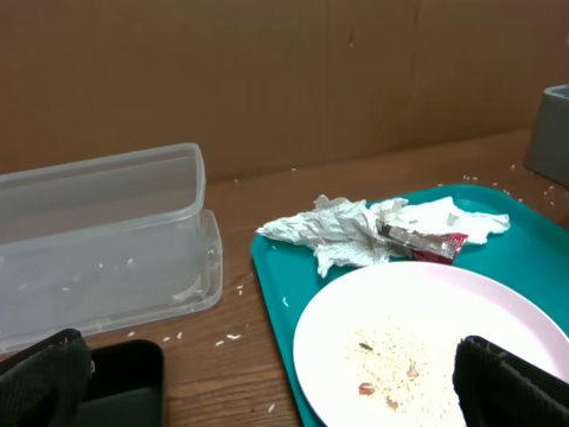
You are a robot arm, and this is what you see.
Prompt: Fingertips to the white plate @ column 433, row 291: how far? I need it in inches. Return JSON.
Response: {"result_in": 10.6}

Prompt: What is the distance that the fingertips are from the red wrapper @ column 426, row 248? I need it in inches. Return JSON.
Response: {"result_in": 11.3}

